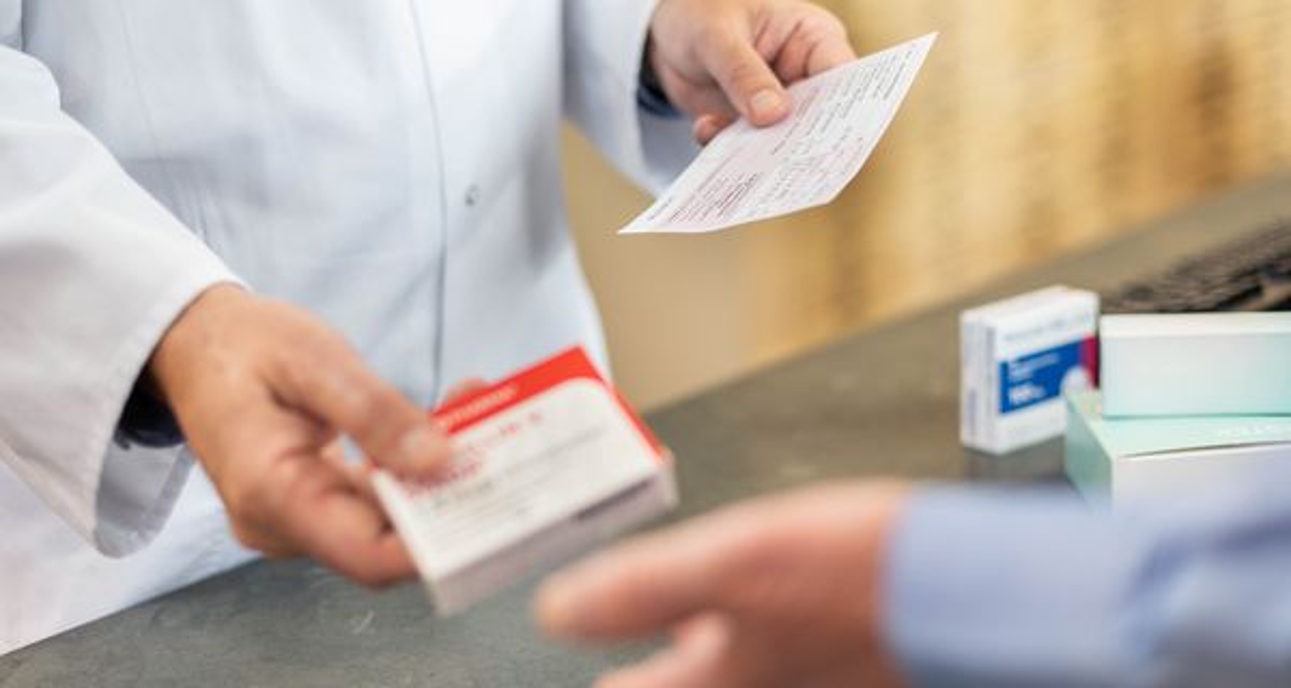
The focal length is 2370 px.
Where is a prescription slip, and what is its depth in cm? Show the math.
Pixel: (790, 149)
Edges: (622, 233), (934, 39)
Apparent size = sqrt((934 - 622)^2 + (233 - 39)^2) = 367 px
Physical size ≈ 15.8 cm
Distance from the camera = focal length * physical size / apparent size = 2370 * 15.8 / 367 = 102.0 cm
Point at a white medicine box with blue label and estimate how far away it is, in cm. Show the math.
Pixel: (1025, 366)
Edges: (973, 448), (1072, 289)
Apparent size = sqrt((1072 - 973)^2 + (448 - 289)^2) = 187 px
Physical size ≈ 8.7 cm
Distance from the camera = focal length * physical size / apparent size = 2370 * 8.7 / 187 = 110.3 cm
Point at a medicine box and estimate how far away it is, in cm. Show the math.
Pixel: (528, 480)
Edges: (412, 553), (635, 416)
Apparent size = sqrt((635 - 412)^2 + (553 - 416)^2) = 262 px
Physical size ≈ 8.6 cm
Distance from the camera = focal length * physical size / apparent size = 2370 * 8.6 / 262 = 77.8 cm
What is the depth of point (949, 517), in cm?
65.6
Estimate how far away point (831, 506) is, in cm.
66.2
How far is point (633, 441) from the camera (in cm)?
77.7
